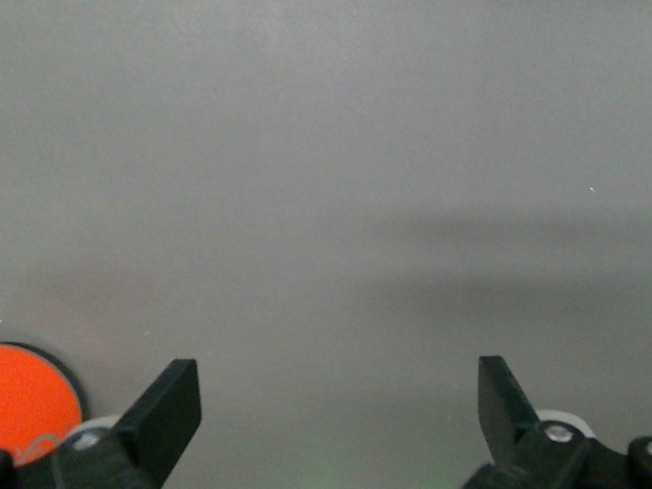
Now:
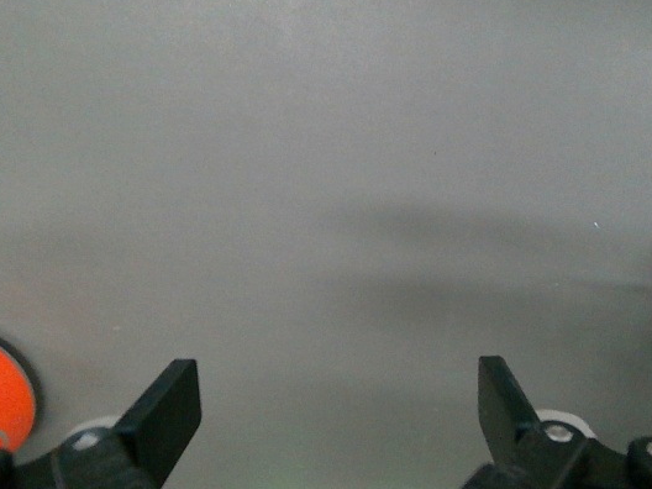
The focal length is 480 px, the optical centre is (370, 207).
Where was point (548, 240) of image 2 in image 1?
[546, 209]
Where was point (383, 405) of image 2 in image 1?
[403, 386]
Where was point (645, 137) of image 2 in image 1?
[629, 98]
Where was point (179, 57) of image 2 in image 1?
[178, 72]
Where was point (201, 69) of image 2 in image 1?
[199, 81]
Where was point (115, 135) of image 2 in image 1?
[127, 151]
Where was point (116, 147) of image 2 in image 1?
[129, 162]
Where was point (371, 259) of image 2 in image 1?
[375, 245]
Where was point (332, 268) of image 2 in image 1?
[340, 257]
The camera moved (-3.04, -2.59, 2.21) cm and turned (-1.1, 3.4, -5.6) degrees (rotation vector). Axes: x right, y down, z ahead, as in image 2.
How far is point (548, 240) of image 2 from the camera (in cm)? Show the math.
Match in image 1: (546, 209)
Lens distortion: small
Without the rotation = (546, 209) rotated by (1.1, -3.4, 5.6) degrees = (514, 215)
Shift in x = 514 - 548 = -34 px
Pixels from centre = 514 - 370 = 144 px
Depth = (focal length * move right - pixels from centre * move ahead) / shift = (480 * (-3.04) - 144 * 2.21) / (-34) = (-1459.2 - 318.24) / (-34) = -1777.44 / (-34) = 52.3 cm
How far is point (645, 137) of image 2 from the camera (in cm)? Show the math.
Match in image 1: (629, 98)
Lens distortion: small
Without the rotation = (629, 98) rotated by (1.1, -3.4, 5.6) degrees = (604, 116)
Shift in x = 604 - 645 = -41 px
Pixels from centre = 604 - 370 = 234 px
Depth = (focal length * move right - pixels from centre * move ahead) / shift = (480 * (-3.04) - 234 * 2.21) / (-41) = (-1459.2 - 517.14) / (-41) = -1976.34 / (-41) = 48.2 cm
